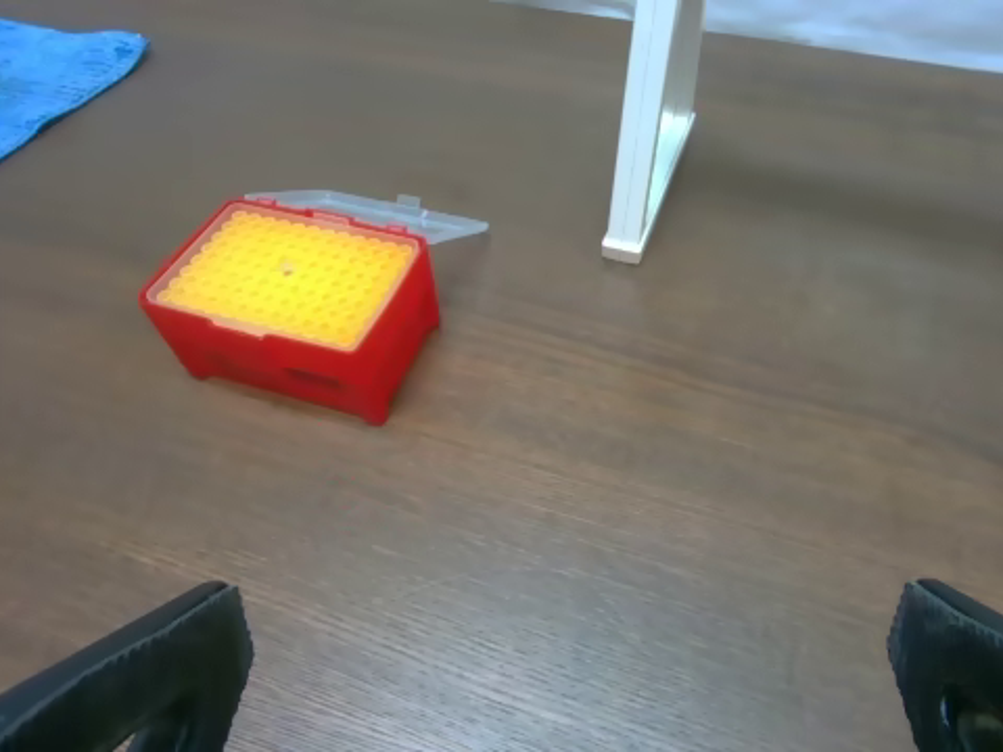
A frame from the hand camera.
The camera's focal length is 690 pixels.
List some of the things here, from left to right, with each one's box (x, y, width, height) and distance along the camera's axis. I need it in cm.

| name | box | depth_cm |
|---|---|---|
| red pipette tip box | [140, 198, 299, 226] | 32.6 |
| white metal frame | [602, 0, 102, 263] | 37.4 |

